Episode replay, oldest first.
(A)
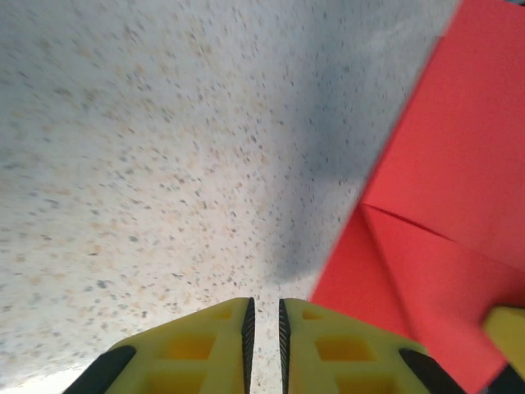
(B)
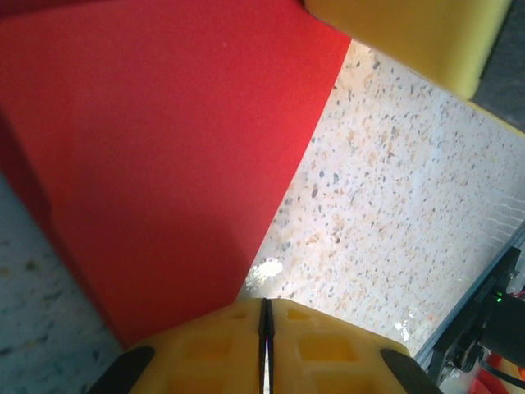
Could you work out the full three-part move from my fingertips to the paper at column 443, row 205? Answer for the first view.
8.4 centimeters right, 0.0 centimeters up, 6.7 centimeters forward

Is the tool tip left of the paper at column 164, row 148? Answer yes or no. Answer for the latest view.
no

